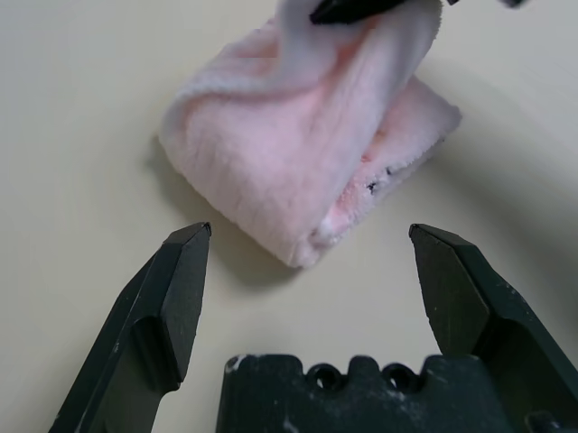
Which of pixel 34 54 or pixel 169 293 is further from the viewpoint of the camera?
pixel 34 54

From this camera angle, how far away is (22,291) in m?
0.183

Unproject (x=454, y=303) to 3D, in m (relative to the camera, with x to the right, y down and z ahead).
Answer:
(0.044, 0.022, 0.094)

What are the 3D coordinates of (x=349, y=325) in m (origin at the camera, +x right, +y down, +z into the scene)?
(0.032, 0.057, 0.191)

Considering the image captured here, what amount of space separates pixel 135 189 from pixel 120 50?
11.4 cm

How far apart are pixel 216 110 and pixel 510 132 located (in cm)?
20.7

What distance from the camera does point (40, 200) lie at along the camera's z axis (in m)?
0.203

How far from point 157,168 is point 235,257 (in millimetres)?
75

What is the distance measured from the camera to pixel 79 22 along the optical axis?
257 millimetres

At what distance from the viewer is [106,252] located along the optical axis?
194 millimetres

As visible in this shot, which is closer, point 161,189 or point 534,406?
point 534,406

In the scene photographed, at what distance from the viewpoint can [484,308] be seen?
0.080 m

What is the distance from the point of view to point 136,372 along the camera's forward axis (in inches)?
2.90

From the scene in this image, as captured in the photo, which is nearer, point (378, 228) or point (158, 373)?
point (158, 373)

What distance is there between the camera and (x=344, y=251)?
20.5 cm

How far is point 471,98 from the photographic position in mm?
262

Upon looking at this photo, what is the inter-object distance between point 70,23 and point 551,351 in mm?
327

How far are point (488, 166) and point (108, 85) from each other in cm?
26.2

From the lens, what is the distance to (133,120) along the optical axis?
22.9cm

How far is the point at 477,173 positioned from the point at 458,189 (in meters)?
0.021

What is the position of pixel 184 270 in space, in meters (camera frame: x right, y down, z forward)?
(-0.028, 0.014, 0.097)
